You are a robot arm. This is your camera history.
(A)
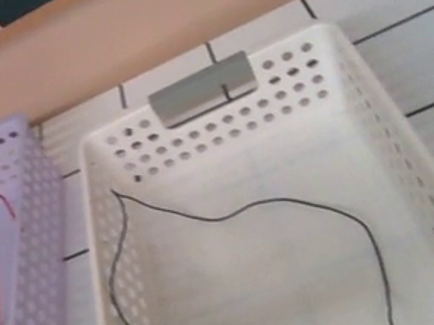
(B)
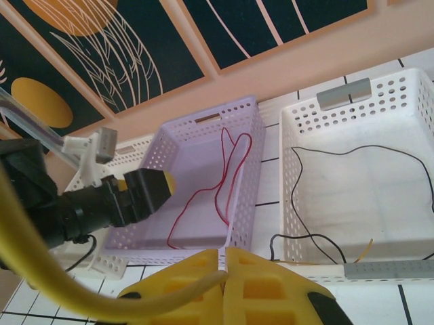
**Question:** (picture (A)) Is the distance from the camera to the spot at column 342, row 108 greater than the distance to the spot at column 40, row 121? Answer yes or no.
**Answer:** No

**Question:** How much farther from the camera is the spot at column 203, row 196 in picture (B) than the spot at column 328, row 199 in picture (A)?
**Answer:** 0.095 metres

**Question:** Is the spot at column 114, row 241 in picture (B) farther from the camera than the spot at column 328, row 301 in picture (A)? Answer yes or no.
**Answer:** Yes

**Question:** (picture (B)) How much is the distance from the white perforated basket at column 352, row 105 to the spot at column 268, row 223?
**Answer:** Approx. 0.240 metres

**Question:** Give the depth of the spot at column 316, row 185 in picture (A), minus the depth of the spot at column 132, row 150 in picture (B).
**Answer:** -0.250 metres

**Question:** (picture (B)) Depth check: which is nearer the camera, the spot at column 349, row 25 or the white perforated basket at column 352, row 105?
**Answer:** The white perforated basket at column 352, row 105

